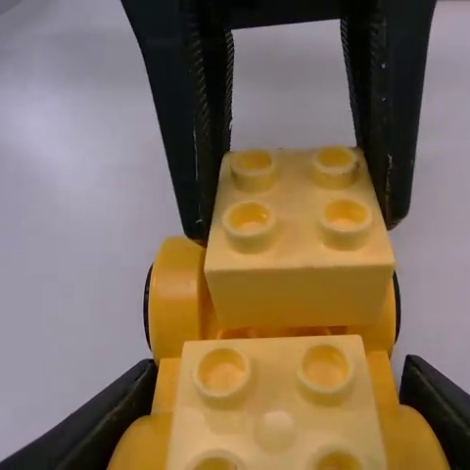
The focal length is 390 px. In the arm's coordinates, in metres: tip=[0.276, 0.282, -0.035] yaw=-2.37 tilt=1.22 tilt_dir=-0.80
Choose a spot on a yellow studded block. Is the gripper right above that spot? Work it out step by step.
Yellow studded block: pixel (278, 393)
Spot straight below the gripper: (282, 380)
Offset right in the image ≈ 0.000 m
Offset up in the image ≈ -0.018 m
Image right, in the arm's axes = (cos(yaw), sin(yaw)) = (cos(-2.37), sin(-2.37)) = (-0.717, -0.697)
Image up, in the arm's axes = (-sin(yaw), cos(yaw)) = (0.697, -0.717)
Move = offset right · image right + offset up · image up = 0.000 · (-0.717, -0.697) + (-0.018) · (0.697, -0.717) = (-0.013, 0.013) m
Target = tip + move = (0.276, 0.282) + (-0.013, 0.013) = (0.263, 0.295) m
Length of the move = √((-0.013)² + 0.013²) = 0.018 m
Lined up (within 0.02 m)? 0.018 < 0.02, so yes
